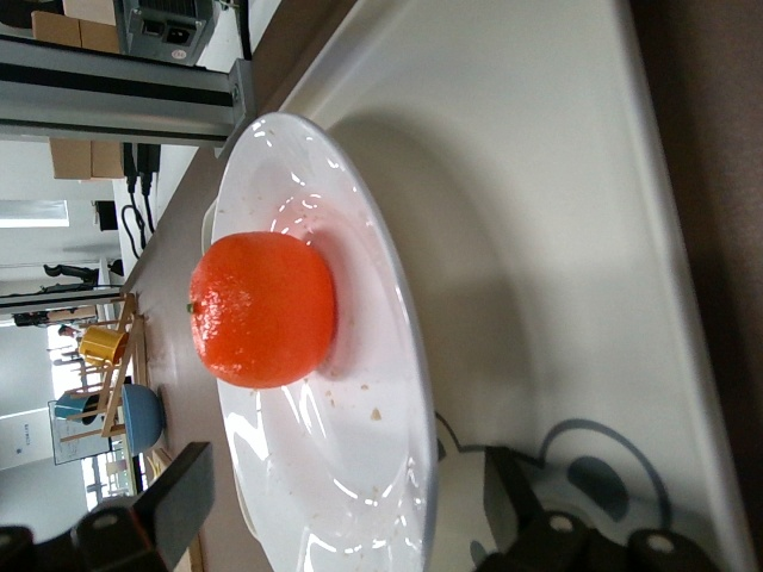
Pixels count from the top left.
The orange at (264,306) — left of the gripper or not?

Yes.

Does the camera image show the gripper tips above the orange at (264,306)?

No.

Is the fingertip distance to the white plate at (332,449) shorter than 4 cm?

No.

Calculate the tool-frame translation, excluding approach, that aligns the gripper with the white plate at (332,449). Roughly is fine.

2 cm left, 3 cm down.

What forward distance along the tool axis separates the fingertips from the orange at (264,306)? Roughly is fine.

3 cm forward.

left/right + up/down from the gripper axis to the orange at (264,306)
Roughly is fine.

4 cm left, 5 cm up.

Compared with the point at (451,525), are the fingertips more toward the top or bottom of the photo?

Top.

